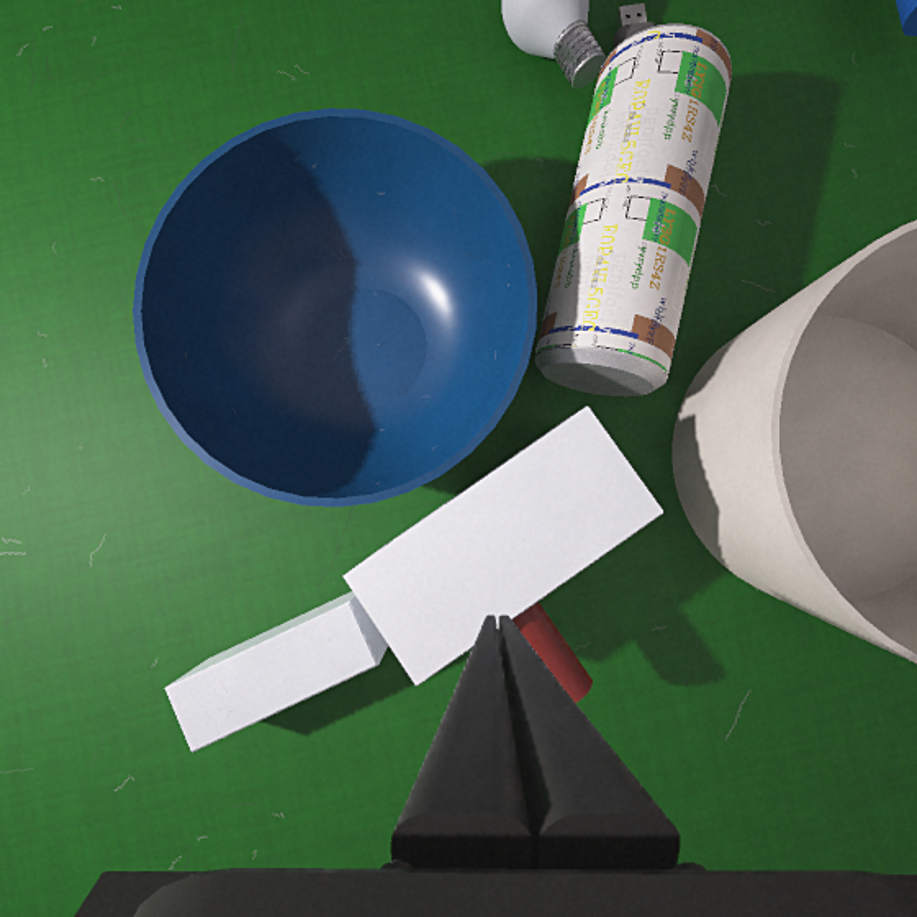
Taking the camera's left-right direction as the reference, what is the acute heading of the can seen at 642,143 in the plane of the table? 77°
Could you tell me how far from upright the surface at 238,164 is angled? 8°
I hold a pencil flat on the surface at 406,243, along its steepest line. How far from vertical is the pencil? 45°
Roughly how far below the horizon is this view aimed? 87°
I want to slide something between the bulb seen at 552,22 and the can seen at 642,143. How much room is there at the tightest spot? 0.7 centimeters
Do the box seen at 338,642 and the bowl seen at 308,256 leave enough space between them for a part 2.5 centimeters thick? yes
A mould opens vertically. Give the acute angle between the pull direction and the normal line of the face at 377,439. 40°
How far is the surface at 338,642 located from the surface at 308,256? 16.7 centimeters
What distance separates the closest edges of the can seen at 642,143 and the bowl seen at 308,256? 1.0 centimeters
